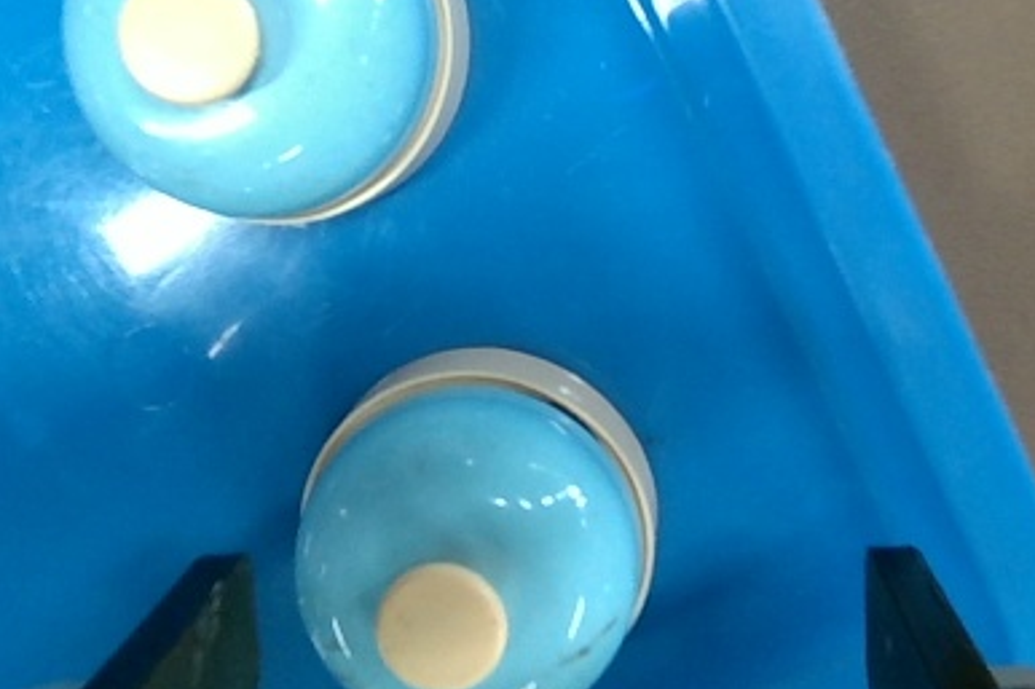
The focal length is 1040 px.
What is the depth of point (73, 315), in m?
0.193
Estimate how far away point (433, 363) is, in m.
0.183
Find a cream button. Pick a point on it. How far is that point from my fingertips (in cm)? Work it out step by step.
Where the fingertips would meet: at (560, 569), depth ≈ 16.4 cm
Cream button: at (189, 41), depth ≈ 14.3 cm
Ahead = object depth − fingertip depth = 14.3 − 16.4 = -2.1 cm
Right of the fingertips ≈ -5.0 cm
Down from the fingertips ≈ -8.1 cm
Straight-line distance = √(ahead² + right² + down²) = √((-2.1)² + (-5.0)² + (-8.1)²) = 9.7 cm
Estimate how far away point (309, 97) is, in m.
0.151
